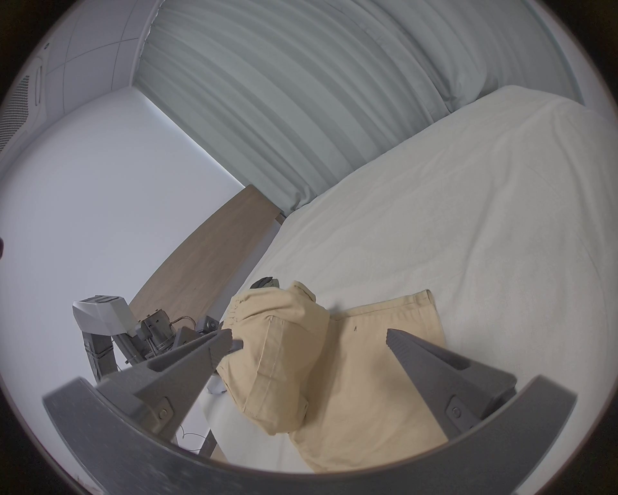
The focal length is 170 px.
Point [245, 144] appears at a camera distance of 1.16 metres.
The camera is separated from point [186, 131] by 1.12 metres.
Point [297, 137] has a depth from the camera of 1.05 metres.
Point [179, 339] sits 0.18 metres from the camera.
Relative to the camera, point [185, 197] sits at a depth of 1.08 metres.
